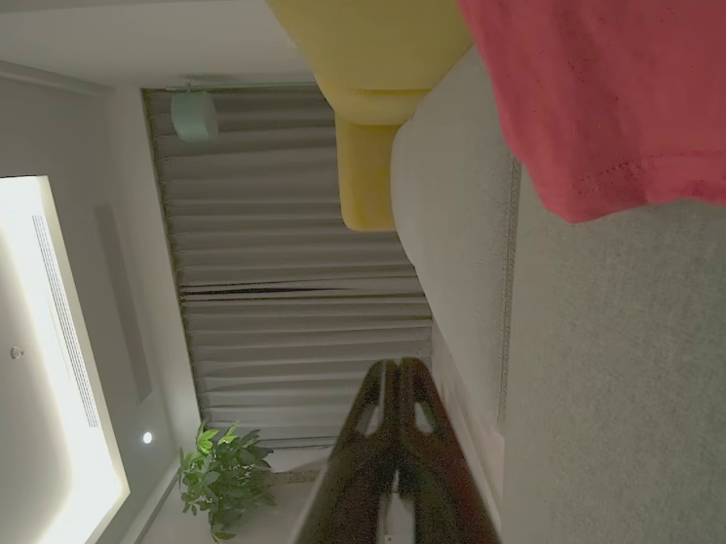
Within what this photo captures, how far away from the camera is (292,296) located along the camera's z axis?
12.801 ft

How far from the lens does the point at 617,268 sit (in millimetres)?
211

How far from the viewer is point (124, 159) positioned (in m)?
3.61

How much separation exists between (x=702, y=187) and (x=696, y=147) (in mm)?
12

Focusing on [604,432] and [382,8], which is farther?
[382,8]

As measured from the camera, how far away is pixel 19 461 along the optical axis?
7.695 feet

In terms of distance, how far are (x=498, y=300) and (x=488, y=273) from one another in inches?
1.43

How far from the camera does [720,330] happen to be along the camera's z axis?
147 mm

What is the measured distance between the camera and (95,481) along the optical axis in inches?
114.17

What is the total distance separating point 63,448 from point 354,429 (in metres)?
3.25

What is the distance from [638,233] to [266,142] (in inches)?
144.09

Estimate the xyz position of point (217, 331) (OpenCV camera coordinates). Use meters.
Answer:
(-1.182, 0.491, 3.968)

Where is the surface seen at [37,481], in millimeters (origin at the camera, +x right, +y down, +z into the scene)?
(-1705, 1092, 2453)

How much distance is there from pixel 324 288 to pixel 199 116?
1.48 metres

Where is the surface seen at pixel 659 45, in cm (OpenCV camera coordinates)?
(8.4, -6.4, 13.8)

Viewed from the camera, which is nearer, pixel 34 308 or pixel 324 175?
pixel 34 308

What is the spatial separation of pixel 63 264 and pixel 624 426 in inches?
123.22

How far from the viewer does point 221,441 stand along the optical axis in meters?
3.52

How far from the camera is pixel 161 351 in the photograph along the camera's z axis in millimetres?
3876

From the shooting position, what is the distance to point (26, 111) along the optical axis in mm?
2781

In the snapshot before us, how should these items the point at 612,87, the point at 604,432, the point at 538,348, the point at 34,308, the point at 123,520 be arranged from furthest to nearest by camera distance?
the point at 123,520 → the point at 34,308 → the point at 538,348 → the point at 604,432 → the point at 612,87

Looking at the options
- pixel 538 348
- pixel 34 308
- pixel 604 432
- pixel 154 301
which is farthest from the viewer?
pixel 154 301

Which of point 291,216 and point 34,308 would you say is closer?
point 34,308
